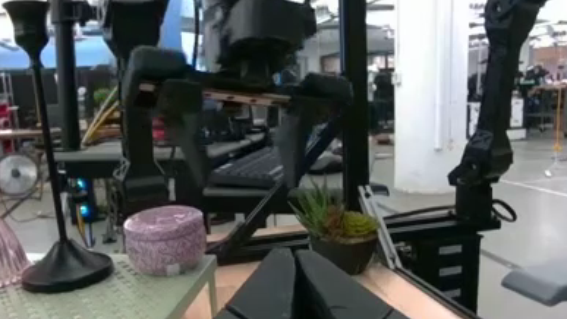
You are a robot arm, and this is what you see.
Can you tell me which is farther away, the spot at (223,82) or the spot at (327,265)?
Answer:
the spot at (223,82)
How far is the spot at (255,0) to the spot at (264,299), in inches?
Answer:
11.9 inches
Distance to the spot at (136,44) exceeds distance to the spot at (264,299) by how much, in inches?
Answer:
22.2 inches
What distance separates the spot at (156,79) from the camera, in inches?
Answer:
13.5 inches
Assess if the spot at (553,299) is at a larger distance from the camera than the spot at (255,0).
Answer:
yes
